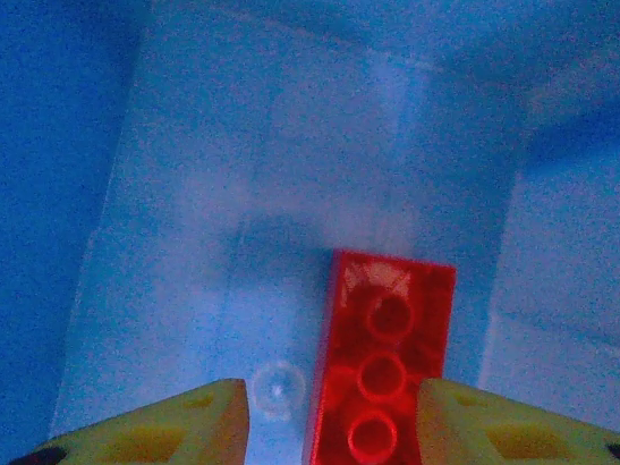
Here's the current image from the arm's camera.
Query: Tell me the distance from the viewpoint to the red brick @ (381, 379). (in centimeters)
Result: 11.7
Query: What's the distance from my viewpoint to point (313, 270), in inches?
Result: 5.4
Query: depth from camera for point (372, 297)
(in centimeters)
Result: 11.7
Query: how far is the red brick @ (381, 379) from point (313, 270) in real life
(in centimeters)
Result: 3.8
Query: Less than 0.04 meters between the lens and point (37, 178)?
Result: No.
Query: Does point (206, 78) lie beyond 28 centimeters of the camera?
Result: No.
